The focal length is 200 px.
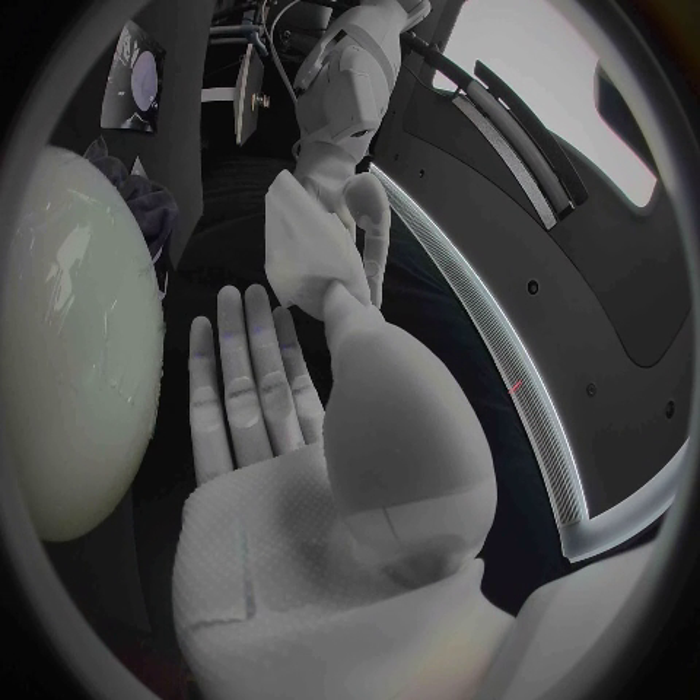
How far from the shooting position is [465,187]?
1.157 metres

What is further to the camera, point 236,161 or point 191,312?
point 236,161

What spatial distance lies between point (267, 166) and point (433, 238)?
1.648 metres

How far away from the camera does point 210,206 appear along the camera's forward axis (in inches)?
38.48

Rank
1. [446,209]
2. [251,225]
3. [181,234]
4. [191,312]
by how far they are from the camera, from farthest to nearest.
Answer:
[446,209]
[251,225]
[191,312]
[181,234]

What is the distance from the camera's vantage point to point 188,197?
0.349 m

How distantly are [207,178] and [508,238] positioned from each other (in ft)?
7.482

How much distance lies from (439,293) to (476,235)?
474 millimetres

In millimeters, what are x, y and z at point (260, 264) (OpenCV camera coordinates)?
(-395, -319, 840)

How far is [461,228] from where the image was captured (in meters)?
1.258

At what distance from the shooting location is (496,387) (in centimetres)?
101.5

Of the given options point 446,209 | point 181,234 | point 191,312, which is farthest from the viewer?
point 446,209

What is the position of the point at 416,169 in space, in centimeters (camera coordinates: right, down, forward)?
(70.6, -141.8, 155.5)

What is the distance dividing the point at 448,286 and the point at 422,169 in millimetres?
993

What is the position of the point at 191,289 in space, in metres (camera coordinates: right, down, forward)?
(-0.633, -0.200, 0.655)

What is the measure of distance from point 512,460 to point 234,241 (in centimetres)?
179.7

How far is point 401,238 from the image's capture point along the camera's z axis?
4.977 feet

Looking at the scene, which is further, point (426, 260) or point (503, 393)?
point (426, 260)

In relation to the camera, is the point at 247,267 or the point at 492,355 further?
the point at 492,355

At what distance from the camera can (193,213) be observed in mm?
394

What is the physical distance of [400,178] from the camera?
1.765 metres

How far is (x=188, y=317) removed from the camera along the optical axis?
0.592 meters

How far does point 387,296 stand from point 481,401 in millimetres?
717
